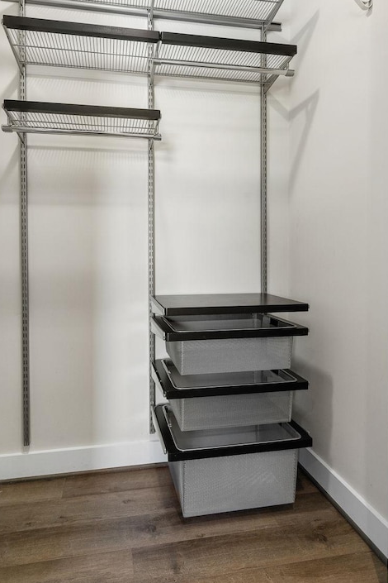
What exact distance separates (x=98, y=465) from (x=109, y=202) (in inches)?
46.6

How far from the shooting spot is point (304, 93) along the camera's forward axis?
5.36 feet

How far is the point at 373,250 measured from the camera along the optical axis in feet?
4.16

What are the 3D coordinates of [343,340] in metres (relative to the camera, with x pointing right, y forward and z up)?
(0.56, 1.42, -0.18)

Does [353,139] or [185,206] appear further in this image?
[185,206]

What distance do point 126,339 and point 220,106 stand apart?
3.81ft

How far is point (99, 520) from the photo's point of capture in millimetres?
1325

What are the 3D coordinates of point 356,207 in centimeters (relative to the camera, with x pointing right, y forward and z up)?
(58, 135, 30)

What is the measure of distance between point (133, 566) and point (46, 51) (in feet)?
6.34

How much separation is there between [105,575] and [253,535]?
0.51 metres

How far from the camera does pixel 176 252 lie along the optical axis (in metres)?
1.68

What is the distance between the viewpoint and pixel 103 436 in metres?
1.64

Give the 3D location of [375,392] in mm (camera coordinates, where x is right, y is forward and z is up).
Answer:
(600, 1273, -335)

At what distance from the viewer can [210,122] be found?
1.68 meters

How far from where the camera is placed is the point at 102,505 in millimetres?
1406

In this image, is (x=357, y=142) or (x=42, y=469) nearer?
(x=357, y=142)

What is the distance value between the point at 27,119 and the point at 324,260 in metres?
1.36

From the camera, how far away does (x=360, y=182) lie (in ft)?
4.33

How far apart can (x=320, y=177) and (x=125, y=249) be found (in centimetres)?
88

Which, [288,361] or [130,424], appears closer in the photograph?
[288,361]

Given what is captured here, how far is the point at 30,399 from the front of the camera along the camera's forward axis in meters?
1.55
